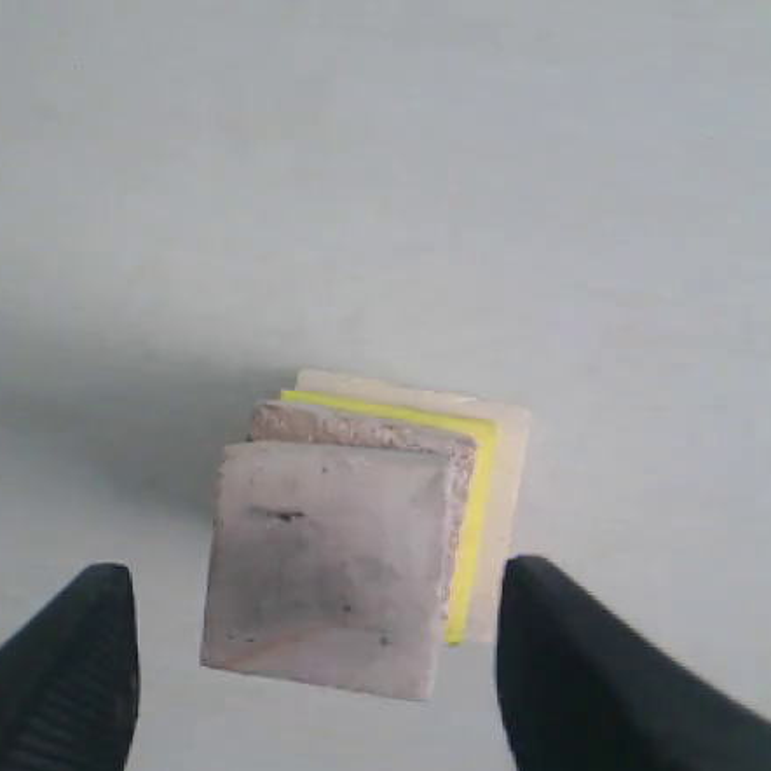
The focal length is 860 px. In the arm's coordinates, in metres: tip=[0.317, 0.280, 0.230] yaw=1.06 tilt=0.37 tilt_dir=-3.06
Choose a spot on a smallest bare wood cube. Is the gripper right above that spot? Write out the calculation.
Smallest bare wood cube: at (327, 571)
Where the gripper would land: (342, 583)
Offset right in the picture ≈ -0.003 m
Offset up in the picture ≈ 0.002 m
Picture right, in the arm's axes = (cos(yaw), sin(yaw)) = (cos(1.06), sin(1.06)) = (0.489, 0.872)
Picture up, in the arm's axes = (-sin(yaw), cos(yaw)) = (-0.872, 0.489)
Move = offset right × picture right + offset up × picture up = -0.003 × (0.489, 0.872) + 0.002 × (-0.872, 0.489) = (-0.003, -0.002) m
Target = tip + move = (0.317, 0.280) + (-0.003, -0.002) = (0.314, 0.278) m
Distance to move = √((-0.003)² + (-0.002)²) = 0.004 m
Lined up (within 0.02 m)? 0.004 < 0.02, so yes
